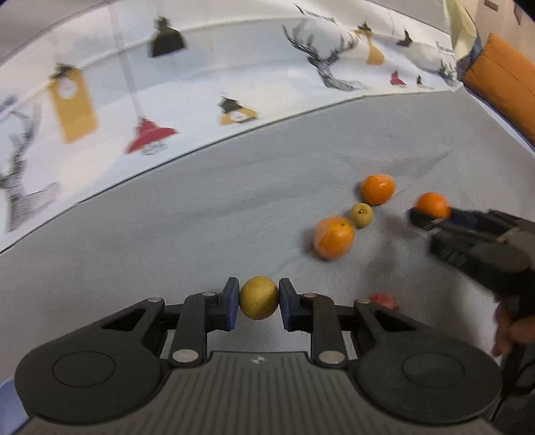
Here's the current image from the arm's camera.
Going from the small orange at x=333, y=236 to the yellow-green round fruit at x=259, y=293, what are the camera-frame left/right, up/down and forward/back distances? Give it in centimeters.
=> left: 6.4 centimeters, then down: 2.6 centimeters, then back: 8.2 centimeters
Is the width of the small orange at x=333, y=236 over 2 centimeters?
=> yes
